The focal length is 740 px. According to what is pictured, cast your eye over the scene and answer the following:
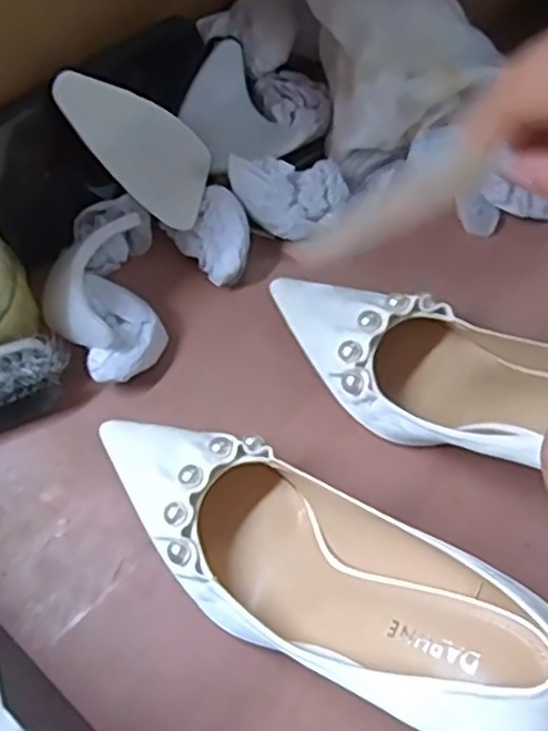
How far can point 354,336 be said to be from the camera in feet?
1.242

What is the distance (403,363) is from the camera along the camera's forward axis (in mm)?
426

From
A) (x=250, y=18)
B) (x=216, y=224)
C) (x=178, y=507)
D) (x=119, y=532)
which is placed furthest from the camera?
(x=250, y=18)

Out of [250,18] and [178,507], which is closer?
[178,507]

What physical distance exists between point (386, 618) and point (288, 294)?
18.9 centimetres

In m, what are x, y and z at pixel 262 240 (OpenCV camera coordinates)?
(-0.007, -0.077, 0.459)

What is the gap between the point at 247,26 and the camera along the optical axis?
0.492 m

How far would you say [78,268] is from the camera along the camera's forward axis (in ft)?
1.312

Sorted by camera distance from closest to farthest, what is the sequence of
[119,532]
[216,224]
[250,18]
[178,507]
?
[178,507] → [119,532] → [216,224] → [250,18]

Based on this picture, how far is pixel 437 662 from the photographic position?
0.911 feet

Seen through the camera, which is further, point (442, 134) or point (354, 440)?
point (442, 134)

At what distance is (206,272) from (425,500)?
18.1 centimetres

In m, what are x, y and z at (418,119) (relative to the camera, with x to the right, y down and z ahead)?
(0.088, -0.149, 0.459)

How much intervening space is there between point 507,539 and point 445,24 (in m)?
0.304

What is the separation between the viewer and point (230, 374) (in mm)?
425

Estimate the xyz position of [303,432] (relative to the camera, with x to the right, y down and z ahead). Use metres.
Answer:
(0.016, 0.037, 0.403)

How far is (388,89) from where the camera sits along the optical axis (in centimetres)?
44.3

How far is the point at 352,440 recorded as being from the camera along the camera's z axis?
39.6cm

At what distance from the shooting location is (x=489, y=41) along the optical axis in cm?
47.5

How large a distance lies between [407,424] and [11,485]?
21.2 cm

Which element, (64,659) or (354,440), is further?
(354,440)

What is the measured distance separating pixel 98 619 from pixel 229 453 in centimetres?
10.9

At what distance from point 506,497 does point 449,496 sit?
0.093ft
